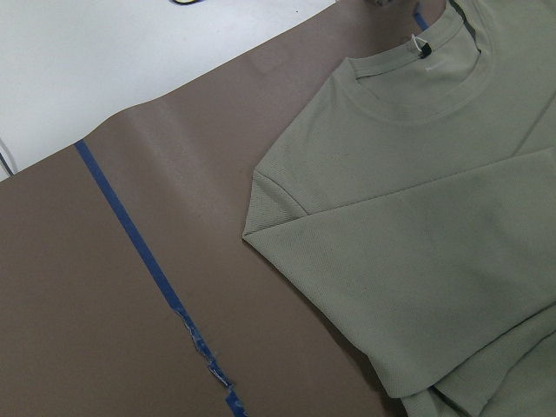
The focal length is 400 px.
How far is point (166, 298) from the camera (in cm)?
37.3
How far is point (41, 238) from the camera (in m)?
0.38
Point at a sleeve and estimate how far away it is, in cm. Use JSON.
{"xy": [421, 271], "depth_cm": 39.6}
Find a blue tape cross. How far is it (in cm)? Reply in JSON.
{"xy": [234, 404], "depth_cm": 35.3}
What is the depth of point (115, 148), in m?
0.41
